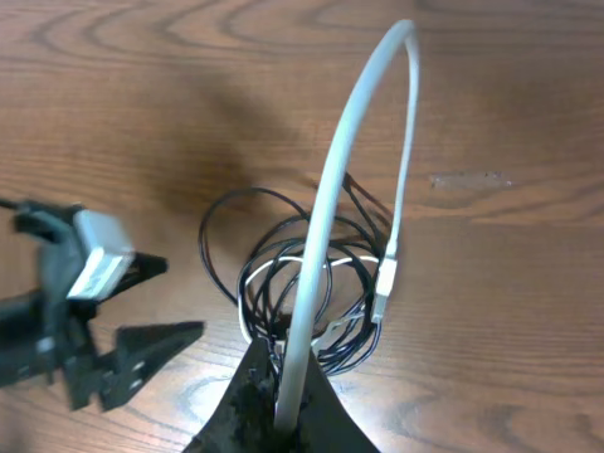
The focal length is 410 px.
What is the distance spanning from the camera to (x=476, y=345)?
43.1cm

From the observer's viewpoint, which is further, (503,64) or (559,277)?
(503,64)

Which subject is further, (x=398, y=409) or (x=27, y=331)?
(x=398, y=409)

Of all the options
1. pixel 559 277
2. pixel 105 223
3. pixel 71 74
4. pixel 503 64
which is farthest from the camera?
pixel 71 74

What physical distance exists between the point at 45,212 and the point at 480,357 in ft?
1.36

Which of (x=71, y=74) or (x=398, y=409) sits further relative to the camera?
(x=71, y=74)

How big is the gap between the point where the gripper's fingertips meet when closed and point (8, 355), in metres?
0.23

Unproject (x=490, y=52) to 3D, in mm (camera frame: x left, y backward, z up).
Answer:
(-206, -466, 192)

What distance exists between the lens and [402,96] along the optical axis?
1.553ft

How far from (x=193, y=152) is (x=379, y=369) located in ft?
1.09

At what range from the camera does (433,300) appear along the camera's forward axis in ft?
1.45

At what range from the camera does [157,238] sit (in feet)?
1.61

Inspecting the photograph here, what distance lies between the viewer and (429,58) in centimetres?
47.4

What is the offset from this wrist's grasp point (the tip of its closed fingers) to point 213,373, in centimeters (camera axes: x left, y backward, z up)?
(9.4, -36.9, -13.5)

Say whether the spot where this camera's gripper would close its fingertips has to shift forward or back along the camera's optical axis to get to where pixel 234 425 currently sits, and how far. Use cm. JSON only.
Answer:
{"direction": "back", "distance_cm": 3.6}

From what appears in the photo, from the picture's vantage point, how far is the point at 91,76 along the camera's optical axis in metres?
0.53

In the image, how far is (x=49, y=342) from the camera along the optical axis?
0.25m

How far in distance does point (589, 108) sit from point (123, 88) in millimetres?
543

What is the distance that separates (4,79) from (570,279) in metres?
0.76

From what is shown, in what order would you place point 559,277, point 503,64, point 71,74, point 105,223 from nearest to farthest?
point 105,223 → point 559,277 → point 503,64 → point 71,74

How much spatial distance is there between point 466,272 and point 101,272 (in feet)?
1.17

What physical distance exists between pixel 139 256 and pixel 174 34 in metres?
0.33

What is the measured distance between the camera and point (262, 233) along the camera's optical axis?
475 millimetres

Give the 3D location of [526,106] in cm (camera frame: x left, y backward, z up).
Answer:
(-23.8, -45.4, 12.8)

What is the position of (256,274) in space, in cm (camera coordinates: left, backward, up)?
(5.4, -47.0, -5.6)

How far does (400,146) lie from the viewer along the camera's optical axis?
1.531 ft

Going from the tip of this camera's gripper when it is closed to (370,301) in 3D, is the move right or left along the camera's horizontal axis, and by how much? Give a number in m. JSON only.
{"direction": "right", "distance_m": 0.081}
